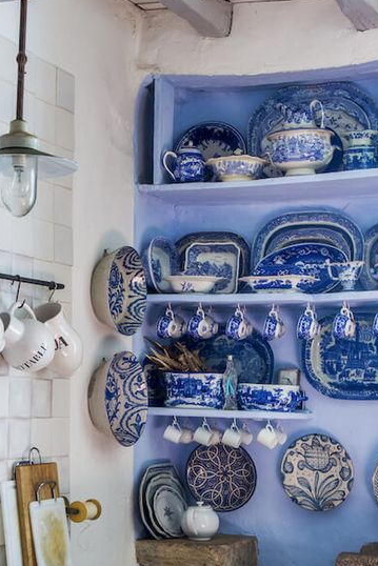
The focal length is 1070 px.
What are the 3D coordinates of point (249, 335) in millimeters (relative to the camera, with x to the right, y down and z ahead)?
(206, 180, 3697)

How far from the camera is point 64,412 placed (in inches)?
124

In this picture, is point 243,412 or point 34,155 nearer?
point 34,155

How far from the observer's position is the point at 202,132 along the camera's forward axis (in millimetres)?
3815

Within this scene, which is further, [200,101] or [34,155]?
[200,101]

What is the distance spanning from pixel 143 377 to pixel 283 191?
2.63ft

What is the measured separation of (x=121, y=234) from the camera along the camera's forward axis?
356cm

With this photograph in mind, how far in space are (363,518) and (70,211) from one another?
4.60 ft

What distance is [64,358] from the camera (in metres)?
3.01

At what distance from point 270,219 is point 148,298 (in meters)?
0.53

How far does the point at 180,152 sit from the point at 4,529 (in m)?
1.45

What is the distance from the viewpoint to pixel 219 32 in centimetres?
358

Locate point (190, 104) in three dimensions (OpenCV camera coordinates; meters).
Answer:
(0.00, -0.64, 3.89)

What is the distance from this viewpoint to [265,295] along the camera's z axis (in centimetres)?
347

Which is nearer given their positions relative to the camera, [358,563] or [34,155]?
[34,155]

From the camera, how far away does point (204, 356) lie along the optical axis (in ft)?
12.4

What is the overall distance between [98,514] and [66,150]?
1087mm

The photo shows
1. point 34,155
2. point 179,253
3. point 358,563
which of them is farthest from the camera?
point 179,253

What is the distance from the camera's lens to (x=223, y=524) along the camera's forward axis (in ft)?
12.2

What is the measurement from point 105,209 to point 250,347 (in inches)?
27.9

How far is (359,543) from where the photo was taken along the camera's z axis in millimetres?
3541

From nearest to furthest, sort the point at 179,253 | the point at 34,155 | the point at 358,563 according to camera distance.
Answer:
the point at 34,155 → the point at 358,563 → the point at 179,253

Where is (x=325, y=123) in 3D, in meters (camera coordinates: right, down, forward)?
(0.46, -0.53, 3.67)
